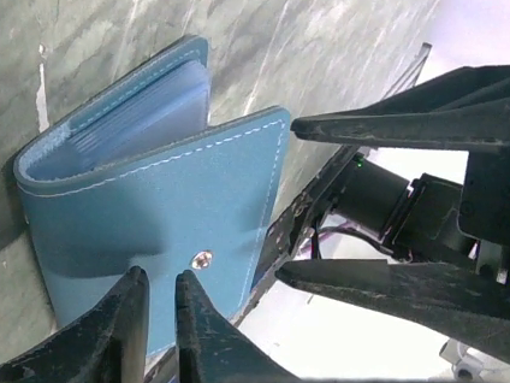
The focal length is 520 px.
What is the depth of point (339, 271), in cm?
16.4
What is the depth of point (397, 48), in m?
0.497
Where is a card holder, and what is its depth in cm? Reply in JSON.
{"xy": [147, 186], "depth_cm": 13.0}
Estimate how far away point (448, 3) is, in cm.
65.1
